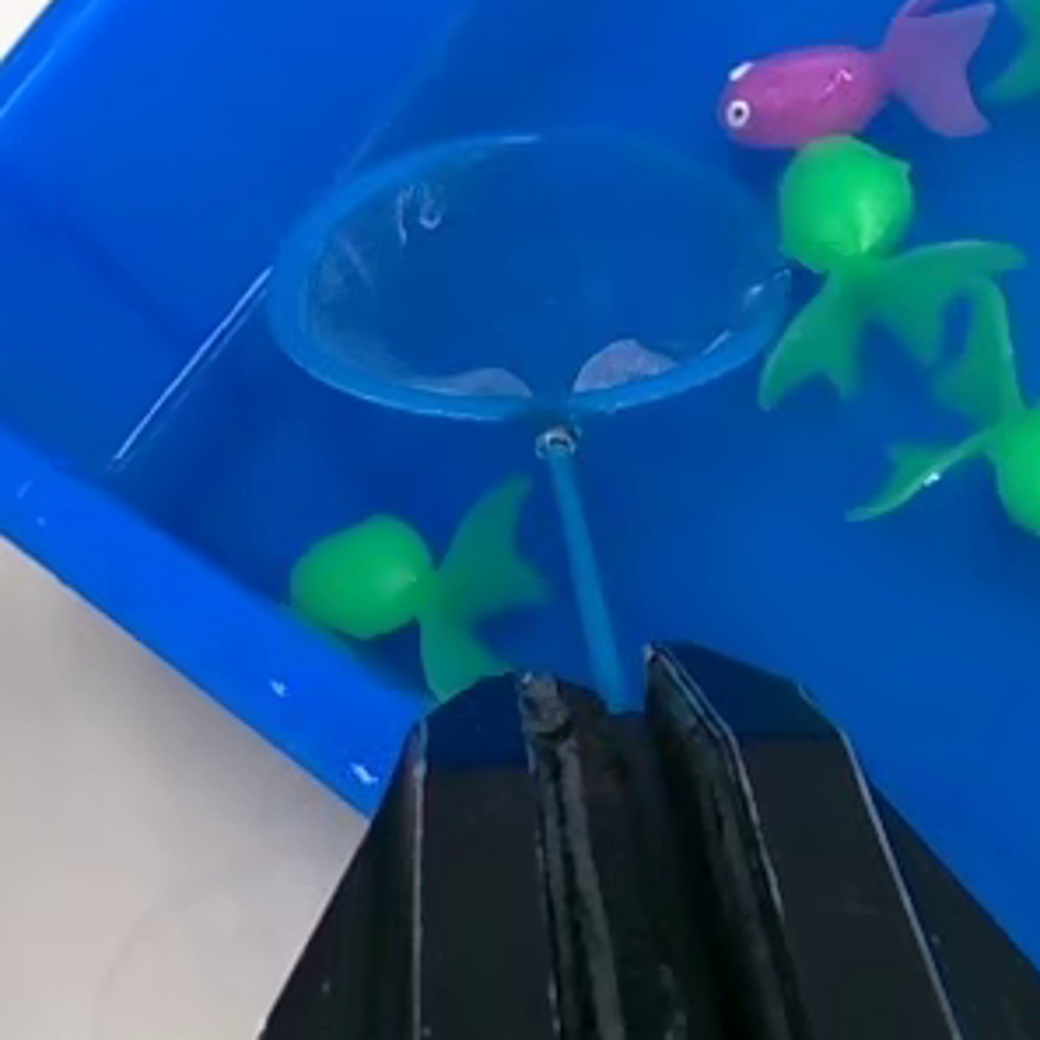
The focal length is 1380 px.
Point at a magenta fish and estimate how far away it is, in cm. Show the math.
Position in the image: (856, 82)
Edge pixels: (760, 146), (979, 43)
Size in the image = √((979 - 760)² + (146 - 43)²) = 242 px
Physical size ≈ 3.4 cm
Distance from the camera = focal length × physical size / size in the image = 1380 × 3.4 / 242 = 19.4 cm
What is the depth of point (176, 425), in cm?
22.8
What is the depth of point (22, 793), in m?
0.237
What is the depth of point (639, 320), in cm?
19.0
